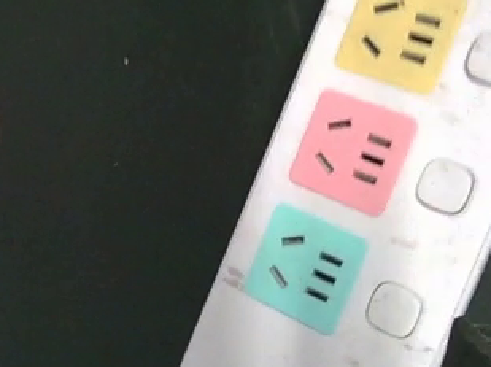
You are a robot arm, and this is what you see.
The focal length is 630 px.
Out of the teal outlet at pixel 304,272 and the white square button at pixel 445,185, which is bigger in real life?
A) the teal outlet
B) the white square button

A)

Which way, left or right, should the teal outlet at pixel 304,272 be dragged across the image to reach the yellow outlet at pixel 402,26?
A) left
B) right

B)

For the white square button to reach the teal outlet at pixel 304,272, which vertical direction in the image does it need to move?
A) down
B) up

A)

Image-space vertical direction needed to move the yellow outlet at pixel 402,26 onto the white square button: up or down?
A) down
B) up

A)

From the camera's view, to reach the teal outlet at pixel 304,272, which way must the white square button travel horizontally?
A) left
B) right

A)

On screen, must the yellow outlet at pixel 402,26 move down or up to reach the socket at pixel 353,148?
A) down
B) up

A)

